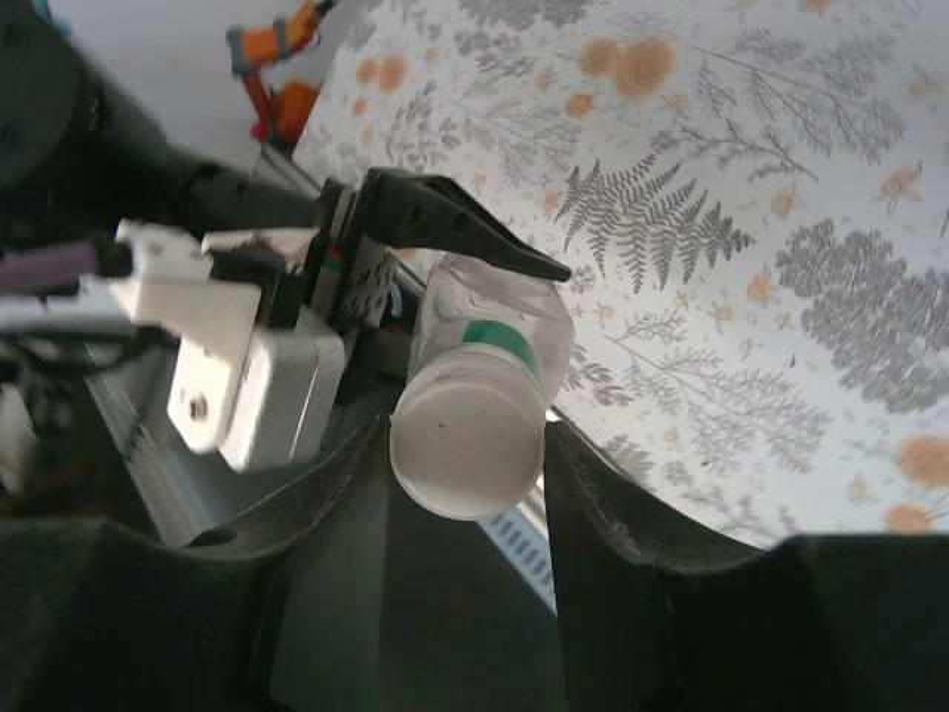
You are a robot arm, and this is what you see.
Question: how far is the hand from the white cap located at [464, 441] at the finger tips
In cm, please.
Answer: 1.1

